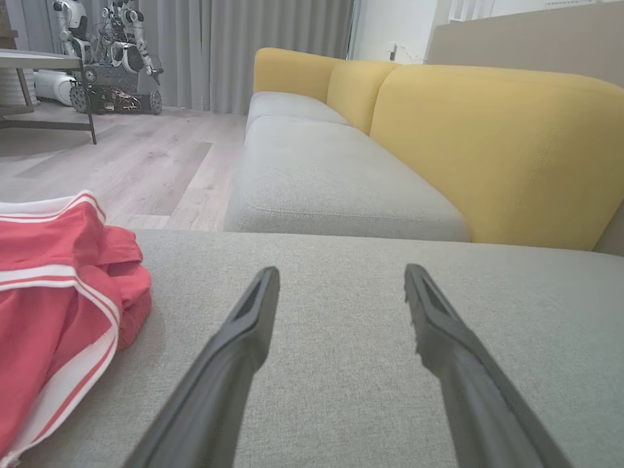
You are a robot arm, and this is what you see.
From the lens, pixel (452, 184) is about 89 cm away.
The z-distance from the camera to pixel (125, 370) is 25 cm.
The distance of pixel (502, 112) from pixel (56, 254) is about 86 cm.
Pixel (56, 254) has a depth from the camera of 22 cm.
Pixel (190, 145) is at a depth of 224 cm.
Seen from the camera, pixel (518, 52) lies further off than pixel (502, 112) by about 34 cm.
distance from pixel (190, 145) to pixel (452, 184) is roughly 187 cm
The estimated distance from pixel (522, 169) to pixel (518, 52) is 71 cm.
